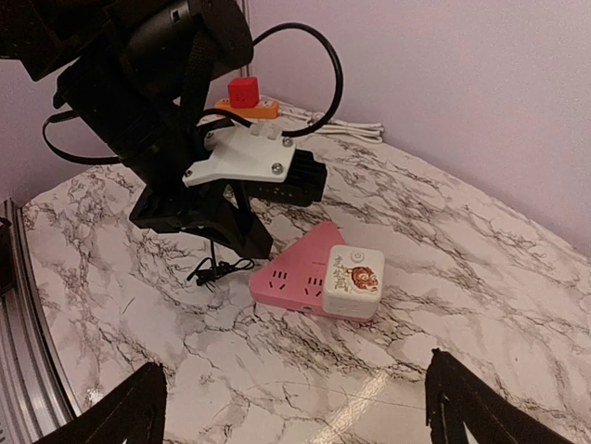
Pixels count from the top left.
What distance separates the point at (199, 213) from the point at (305, 276)?
(A) 378 mm
(B) 181 mm
(B) 181 mm
What's the distance from my viewpoint to the point at (305, 276)?
(A) 536 mm
(B) 366 mm
(C) 786 mm
(B) 366 mm
What's the as-the-crow-flies distance from the point at (391, 386) to the point at (328, 399)?
(A) 42 mm
(B) 69 mm
(C) 26 mm
(D) 112 mm
(B) 69 mm
I'd like the distance from the camera to the point at (35, 43).
(A) 64 mm
(B) 120 mm
(B) 120 mm
Tell me how far into the scene the point at (328, 399) sits, measured from the camera.
(A) 292 mm
(B) 145 mm
(C) 72 mm
(D) 35 mm
(A) 292 mm
What's the camera depth reading for the point at (199, 213)?
(A) 219 mm
(B) 348 mm
(A) 219 mm
How far is it from the point at (88, 228) over to the point at (530, 208)?
(A) 7647 mm
(B) 1699 mm
(C) 801 mm
(D) 3605 mm
(C) 801 mm
Which is the more distant of the point at (391, 386) and the point at (88, 228)?
(A) the point at (88, 228)
(B) the point at (391, 386)
(A) the point at (88, 228)
